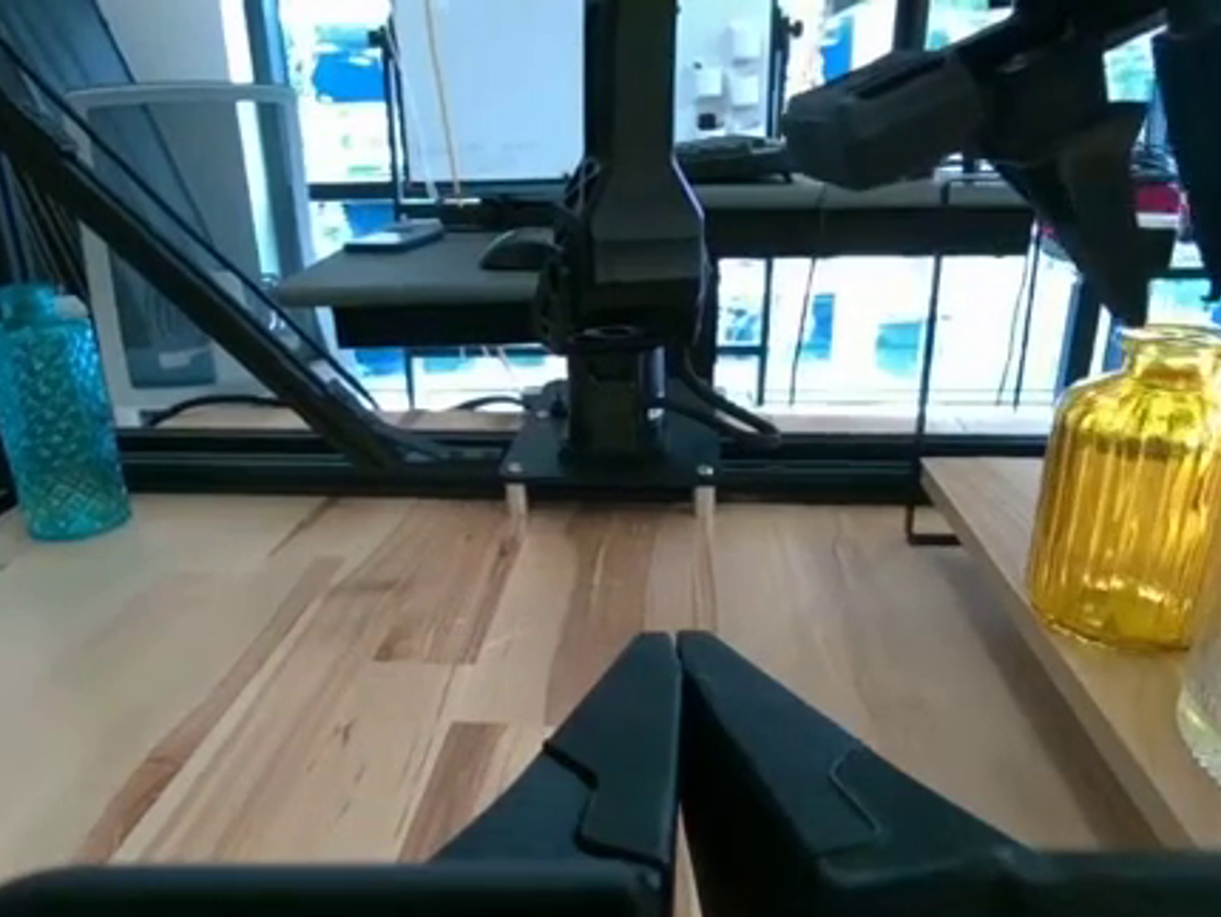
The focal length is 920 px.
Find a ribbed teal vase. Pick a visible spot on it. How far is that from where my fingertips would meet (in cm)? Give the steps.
Where the fingertips would meet: at (682, 667), depth ≈ 10.9 cm
Ribbed teal vase: at (38, 344), depth ≈ 48.1 cm
Ahead = object depth - fingertip depth = 48.1 - 10.9 = 37.2 cm
Right of the fingertips ≈ -30.3 cm
Down from the fingertips ≈ -10.6 cm
Distance = sqrt(ahead^2 + right^2 + down^2) = sqrt(37.2^2 + (-30.3)^2 + (-10.6)^2) = 49.1 cm
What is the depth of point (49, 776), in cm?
31.7
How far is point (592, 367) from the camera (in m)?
0.519
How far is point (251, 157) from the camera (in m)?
2.571
